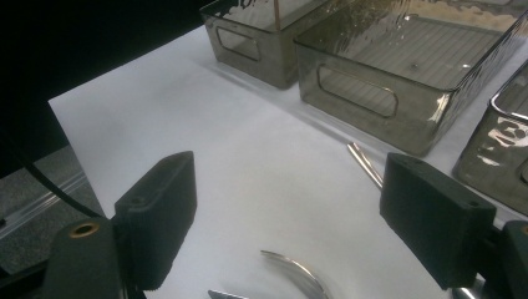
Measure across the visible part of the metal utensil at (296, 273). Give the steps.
Real size ≈ 1.4 cm
Endpoints: (290, 281), (303, 266)
Size in pixels = √((303 - 290)² + (281 - 266)²) = 20 px
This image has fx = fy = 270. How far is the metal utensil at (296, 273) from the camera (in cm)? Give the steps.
Depth = focal length × real size / size in pixels = 270 × 1.4 / 20 = 18.9 cm
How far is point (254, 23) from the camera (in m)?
0.44
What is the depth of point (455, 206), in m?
0.07
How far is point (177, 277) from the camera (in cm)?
21.0
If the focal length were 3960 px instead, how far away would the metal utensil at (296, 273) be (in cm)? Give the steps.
Depth = focal length × real size / size in pixels = 3960 × 1.4 / 20 = 277.2 cm
